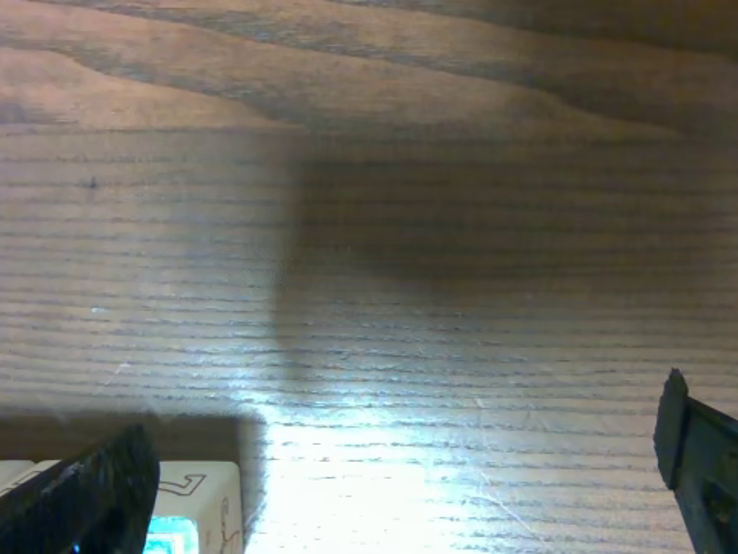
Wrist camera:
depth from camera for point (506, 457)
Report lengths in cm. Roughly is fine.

Roughly 14 centimeters.

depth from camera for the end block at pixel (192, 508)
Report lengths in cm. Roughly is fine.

Roughly 13 centimeters.

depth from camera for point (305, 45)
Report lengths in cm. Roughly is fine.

Roughly 14 centimeters.

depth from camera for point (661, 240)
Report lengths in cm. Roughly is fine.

Roughly 13 centimeters.

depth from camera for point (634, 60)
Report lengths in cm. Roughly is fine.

Roughly 13 centimeters.

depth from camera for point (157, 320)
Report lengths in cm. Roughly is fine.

Roughly 15 centimeters.

